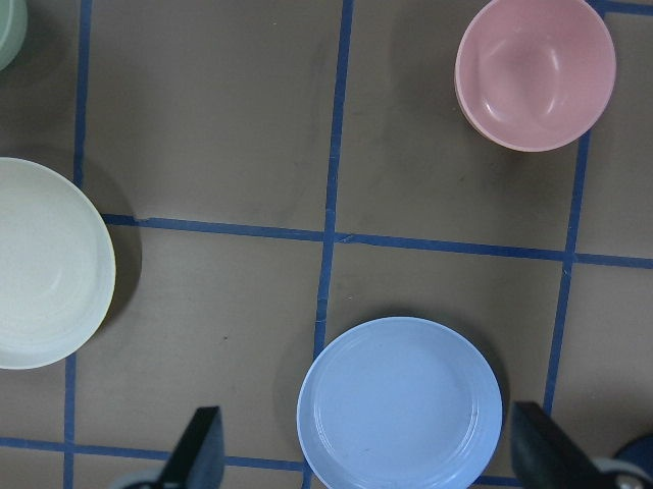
Prompt: The gripper should point straight at the pink plate seen at (536, 61). How far must it move in each in-plane direction? Answer in a sentence.
Response: The in-plane displacement between the gripper axis and the pink plate seen at (536, 61) amounts to 18.1 cm to the right and 19.6 cm up.

Prompt: So is the blue plate seen at (400, 402) left of the fingers, or right of them? Answer in a sentence.
Response: Relative to the gripper, the blue plate seen at (400, 402) is on the right.

Prompt: What's the remaining forward stroke to the pink plate seen at (536, 61)? Answer in a sentence.
Response: The remaining forward travel before the fingers are even with the pink plate seen at (536, 61) is 30.6 cm.

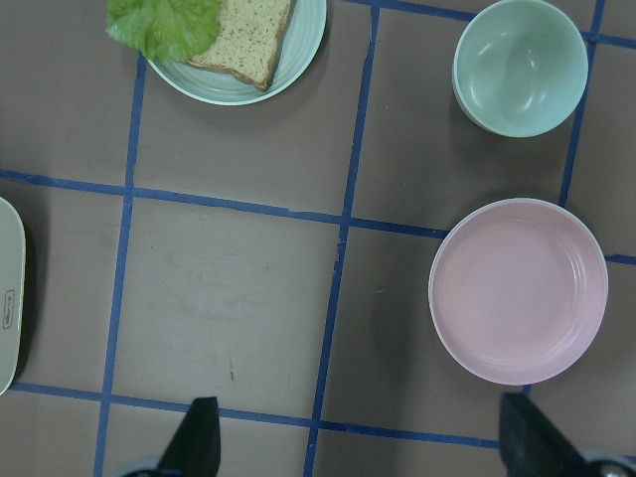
Prompt: The gripper should point straight at the cream-white plate seen at (217, 88). How far must it move in each in-plane direction? Answer in a sentence.
Response: The in-plane displacement between the gripper axis and the cream-white plate seen at (217, 88) amounts to 12.7 cm to the left and 18.1 cm up.

Prompt: So is the pink plate seen at (518, 283) left of the fingers, or right of them? Answer in a sentence.
Response: Relative to the gripper, the pink plate seen at (518, 283) is on the right.

Prompt: What's the remaining forward stroke to the pink plate seen at (518, 283)? Answer in a sentence.
Response: The remaining forward travel before the fingers are even with the pink plate seen at (518, 283) is 36.9 cm.

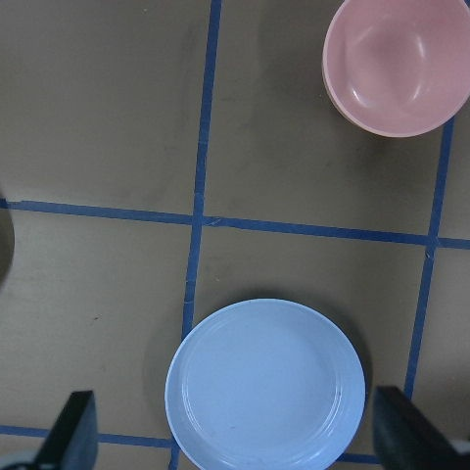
Prompt: The gripper should point straight at the pink plate seen at (401, 59). How far must it move in each in-plane direction? Answer in a sentence.
Response: The in-plane displacement between the gripper axis and the pink plate seen at (401, 59) amounts to 18.1 cm to the right and 19.3 cm up.

Prompt: So is the blue plate seen at (266, 384) left of the fingers, or right of them? Answer in a sentence.
Response: Relative to the gripper, the blue plate seen at (266, 384) is on the right.

Prompt: What's the remaining forward stroke to the pink plate seen at (401, 59)? Answer in a sentence.
Response: The remaining forward travel before the fingers are even with the pink plate seen at (401, 59) is 29.5 cm.

